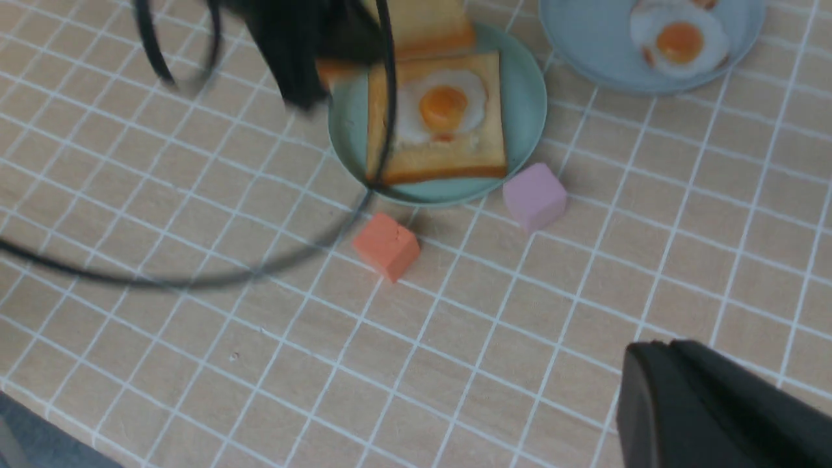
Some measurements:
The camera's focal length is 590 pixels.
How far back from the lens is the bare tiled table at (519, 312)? 44.1 cm
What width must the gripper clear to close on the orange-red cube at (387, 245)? 4.6 cm
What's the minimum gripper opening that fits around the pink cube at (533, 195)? 4.3 cm
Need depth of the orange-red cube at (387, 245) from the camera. 43.7 cm
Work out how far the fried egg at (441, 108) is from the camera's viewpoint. 48.6 cm
